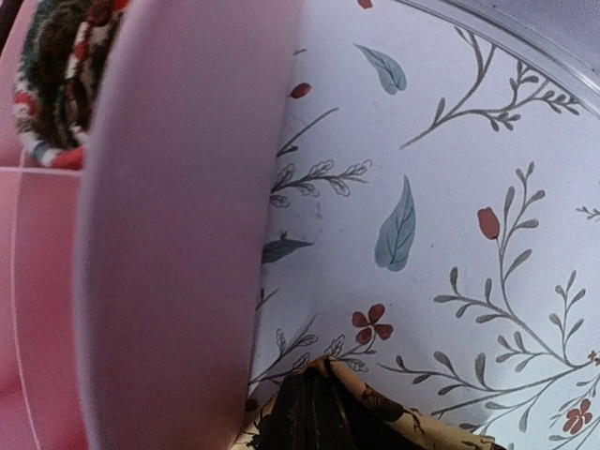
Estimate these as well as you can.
The z-distance from the camera to point <370, 365> is 4.2 in.
From point <97, 48> to point <370, 365> it is 5.3 in.
The depth of point <97, 48> is 2.7 in.
In camera coordinates, point <227, 380> has a depth of 3.7 in.
In this image, the depth of point <228, 362> is roughly 3.7 in.
From point <250, 202> to point <227, 380> it is 2.3 in.
